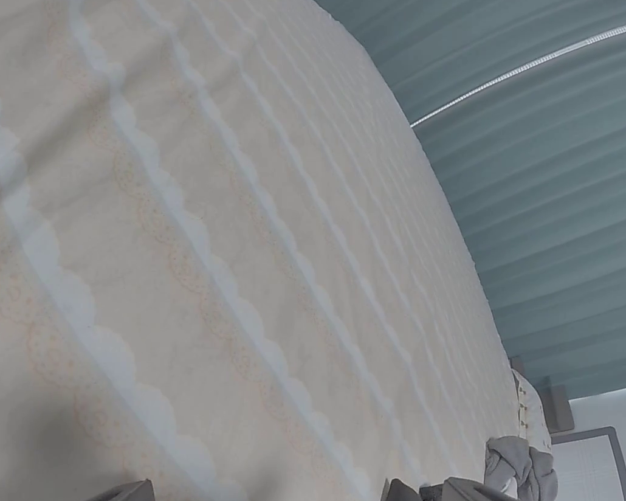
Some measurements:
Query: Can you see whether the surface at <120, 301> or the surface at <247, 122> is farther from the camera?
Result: The farther one is the surface at <247, 122>.
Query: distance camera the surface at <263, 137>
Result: Estimated at 0.268m.
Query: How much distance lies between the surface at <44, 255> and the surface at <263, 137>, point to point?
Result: Close to 0.201m.
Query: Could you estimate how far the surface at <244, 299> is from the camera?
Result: It's about 0.179m away.
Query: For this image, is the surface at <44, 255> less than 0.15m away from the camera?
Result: Yes.
